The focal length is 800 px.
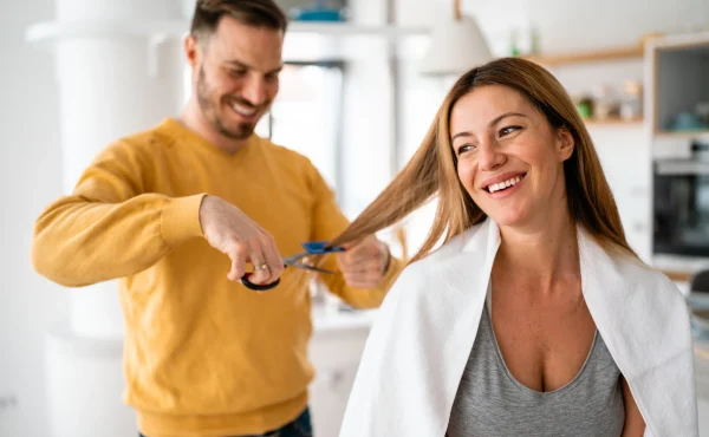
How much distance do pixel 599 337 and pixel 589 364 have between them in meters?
0.06

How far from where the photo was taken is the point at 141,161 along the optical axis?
5.45 feet

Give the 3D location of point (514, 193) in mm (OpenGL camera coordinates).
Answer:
(266, 42, -1332)

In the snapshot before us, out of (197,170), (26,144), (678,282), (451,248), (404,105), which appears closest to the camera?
(451,248)

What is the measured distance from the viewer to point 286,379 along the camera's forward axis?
174 cm

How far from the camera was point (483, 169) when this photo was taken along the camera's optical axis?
1.33m

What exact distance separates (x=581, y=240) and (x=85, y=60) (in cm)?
208

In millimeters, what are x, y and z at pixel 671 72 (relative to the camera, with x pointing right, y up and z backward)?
(1796, 826, -4539)

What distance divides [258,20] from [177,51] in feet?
4.58

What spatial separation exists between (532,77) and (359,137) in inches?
193

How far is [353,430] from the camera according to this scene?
4.39 feet

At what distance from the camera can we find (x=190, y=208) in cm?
131

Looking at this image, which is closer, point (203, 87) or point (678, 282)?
point (203, 87)

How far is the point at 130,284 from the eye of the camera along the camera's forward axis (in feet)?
5.54

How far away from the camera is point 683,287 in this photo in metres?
4.20

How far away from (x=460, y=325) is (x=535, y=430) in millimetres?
204

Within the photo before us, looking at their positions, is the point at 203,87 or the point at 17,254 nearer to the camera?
the point at 203,87

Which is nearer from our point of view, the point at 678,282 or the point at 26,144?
the point at 26,144

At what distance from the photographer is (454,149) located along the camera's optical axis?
1.43 m

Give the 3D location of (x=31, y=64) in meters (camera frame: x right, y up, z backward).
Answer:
(-1.47, 0.70, -3.65)

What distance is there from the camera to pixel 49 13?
369cm

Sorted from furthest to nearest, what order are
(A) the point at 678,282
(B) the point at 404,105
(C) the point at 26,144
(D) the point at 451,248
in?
(B) the point at 404,105
(A) the point at 678,282
(C) the point at 26,144
(D) the point at 451,248

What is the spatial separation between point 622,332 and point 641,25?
4.02 m
